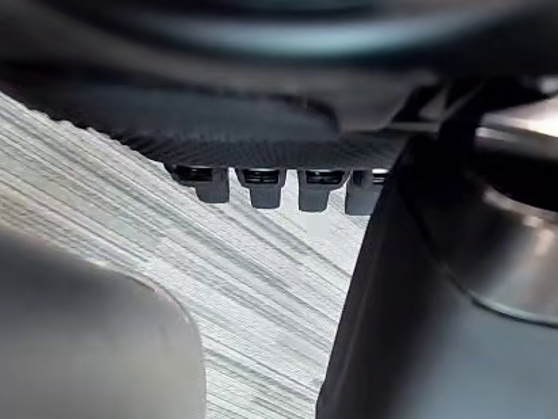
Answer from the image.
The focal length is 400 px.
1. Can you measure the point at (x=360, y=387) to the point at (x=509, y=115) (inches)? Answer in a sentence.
The Euclidean distance from the point at (x=360, y=387) to the point at (x=509, y=115) measures 1.6 in.
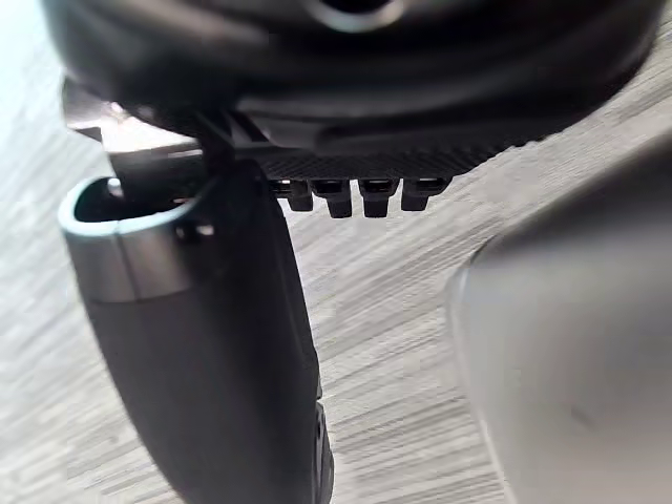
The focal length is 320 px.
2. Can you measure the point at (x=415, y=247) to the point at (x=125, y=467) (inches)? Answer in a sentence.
The Euclidean distance from the point at (x=415, y=247) to the point at (x=125, y=467) measures 41.4 in.
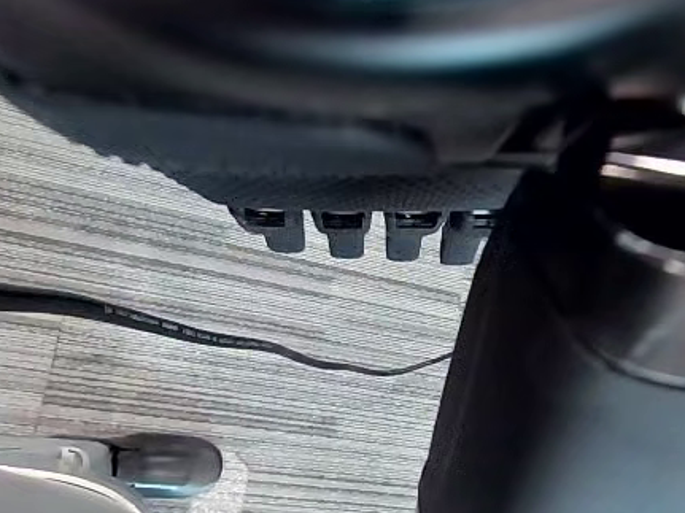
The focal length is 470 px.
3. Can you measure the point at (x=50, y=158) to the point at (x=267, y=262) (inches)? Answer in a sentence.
The Euclidean distance from the point at (x=50, y=158) to the point at (x=267, y=262) measures 10.5 in.
